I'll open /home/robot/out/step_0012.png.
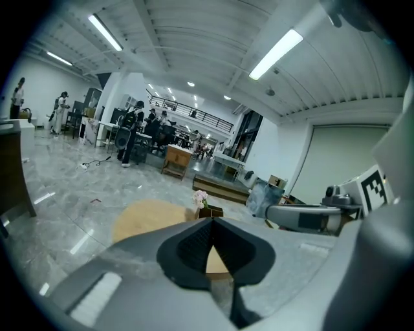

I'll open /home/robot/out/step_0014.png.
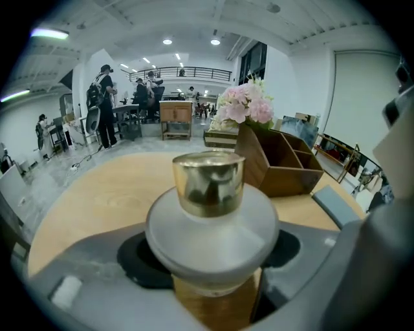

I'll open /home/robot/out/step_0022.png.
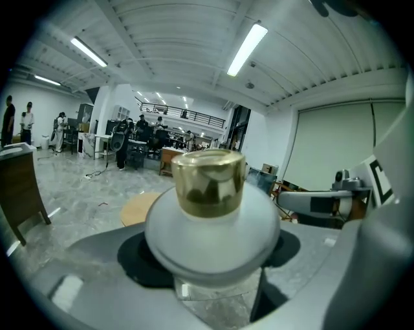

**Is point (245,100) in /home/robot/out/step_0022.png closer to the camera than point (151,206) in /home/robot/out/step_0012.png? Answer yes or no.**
No

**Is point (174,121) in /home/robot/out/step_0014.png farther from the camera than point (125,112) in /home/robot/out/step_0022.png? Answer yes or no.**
No

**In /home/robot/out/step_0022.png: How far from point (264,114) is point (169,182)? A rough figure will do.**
About 3.4 m

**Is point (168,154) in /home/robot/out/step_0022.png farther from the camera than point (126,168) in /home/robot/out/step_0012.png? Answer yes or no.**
Yes

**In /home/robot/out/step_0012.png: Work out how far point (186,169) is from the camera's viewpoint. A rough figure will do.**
About 2.4 m

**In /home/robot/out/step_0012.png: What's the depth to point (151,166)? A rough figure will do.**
About 2.3 m

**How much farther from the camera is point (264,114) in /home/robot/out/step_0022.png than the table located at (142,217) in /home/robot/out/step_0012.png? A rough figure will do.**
2.1 m

